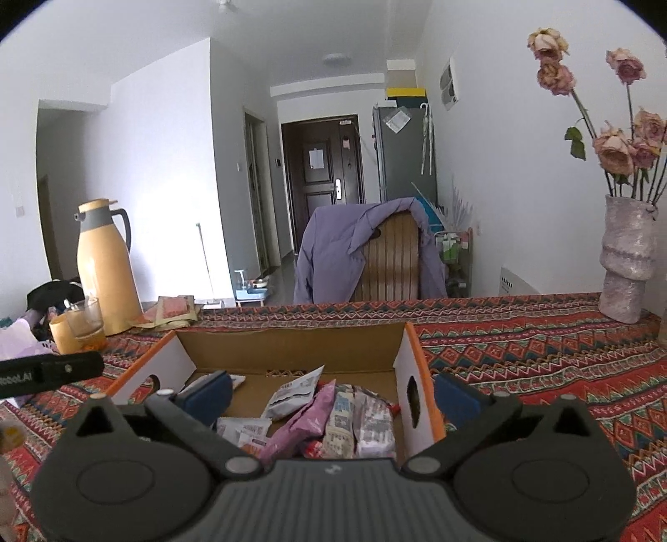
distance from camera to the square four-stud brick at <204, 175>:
Not in the image.
range to the cardboard box at <411, 346>:
0.3 meters.
